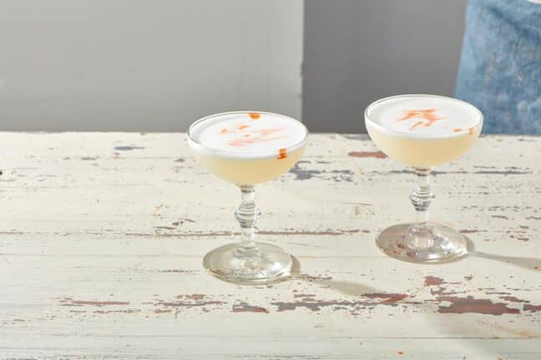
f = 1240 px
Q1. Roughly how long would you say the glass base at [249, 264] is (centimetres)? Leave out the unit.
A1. 7.3

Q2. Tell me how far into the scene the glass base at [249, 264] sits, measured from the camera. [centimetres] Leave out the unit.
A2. 100.6

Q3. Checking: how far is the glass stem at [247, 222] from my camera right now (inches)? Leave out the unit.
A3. 39.3

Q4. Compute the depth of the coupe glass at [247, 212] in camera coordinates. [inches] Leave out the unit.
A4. 39.1

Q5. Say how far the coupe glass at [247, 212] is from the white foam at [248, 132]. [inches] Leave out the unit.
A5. 2.6

